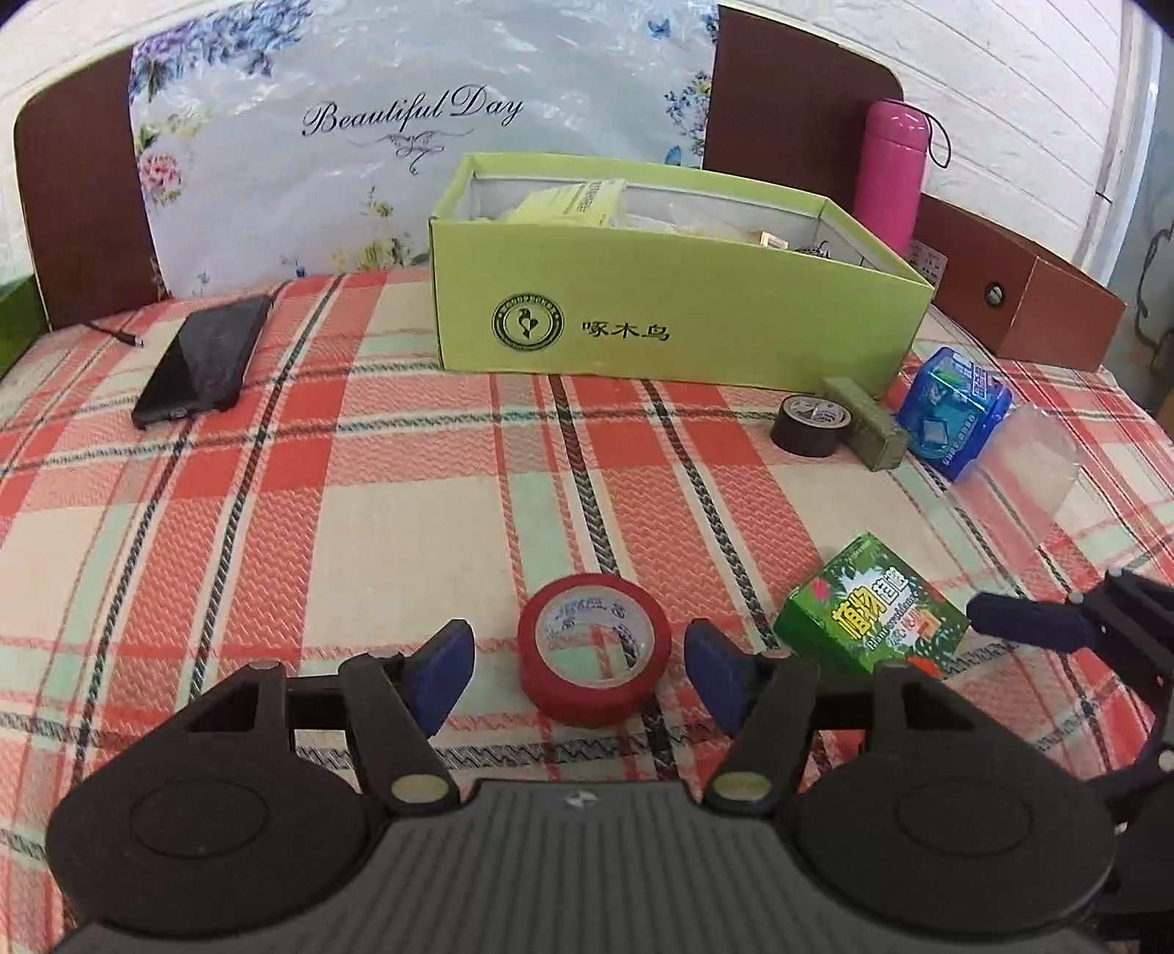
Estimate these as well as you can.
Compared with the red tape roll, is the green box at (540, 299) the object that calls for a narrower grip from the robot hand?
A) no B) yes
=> A) no
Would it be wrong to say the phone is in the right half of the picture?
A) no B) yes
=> B) yes
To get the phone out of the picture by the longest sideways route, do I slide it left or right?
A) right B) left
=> A) right
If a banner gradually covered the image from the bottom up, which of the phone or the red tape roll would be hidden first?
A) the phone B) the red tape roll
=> B) the red tape roll
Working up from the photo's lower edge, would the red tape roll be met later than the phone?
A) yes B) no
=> B) no
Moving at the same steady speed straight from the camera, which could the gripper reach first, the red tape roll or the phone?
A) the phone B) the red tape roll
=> B) the red tape roll
